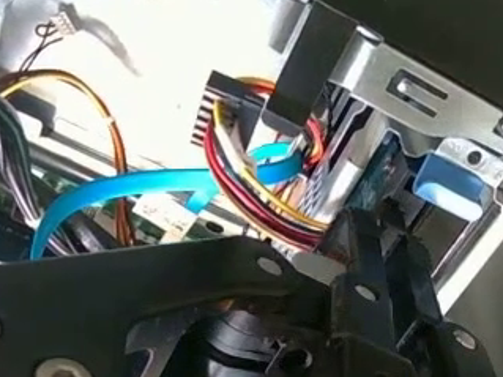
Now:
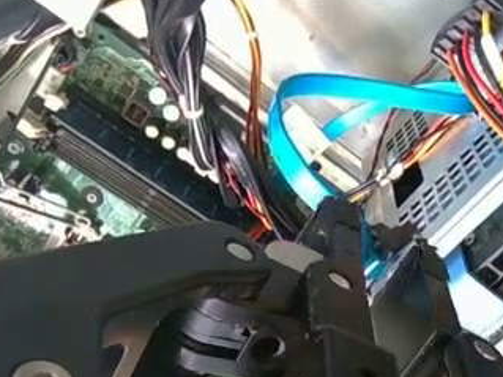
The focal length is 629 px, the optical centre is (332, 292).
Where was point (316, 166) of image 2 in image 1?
[213, 226]
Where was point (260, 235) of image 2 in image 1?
hidden
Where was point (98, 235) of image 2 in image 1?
hidden
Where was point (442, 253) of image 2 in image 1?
hidden
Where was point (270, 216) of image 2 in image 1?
hidden
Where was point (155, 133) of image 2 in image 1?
hidden
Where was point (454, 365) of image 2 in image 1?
on the gripper
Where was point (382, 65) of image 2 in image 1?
hidden
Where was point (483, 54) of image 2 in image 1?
[216, 147]
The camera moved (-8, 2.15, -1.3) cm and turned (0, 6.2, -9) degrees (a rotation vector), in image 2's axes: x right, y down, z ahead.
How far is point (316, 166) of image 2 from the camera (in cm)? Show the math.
Match in image 1: (213, 226)
Lens distortion: small
Without the rotation = (213, 226) rotated by (0, -6.2, 9) degrees = (153, 201)
Parallax in x = 153 - 316 = -163 px
Pixels from centre = 153 - 332 = -179 px
Depth = (focal length * move right - pixels from centre * move ahead) / parallax = (629 * (-8) - (-179) * (-1.3)) / (-163) = (-5032 - 232.7) / (-163) = -5264.7 / (-163) = 32.3 cm
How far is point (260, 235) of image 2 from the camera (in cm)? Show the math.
Match in image 1: hidden, so can't triangulate
Depth by eye ≈ 28.6 cm
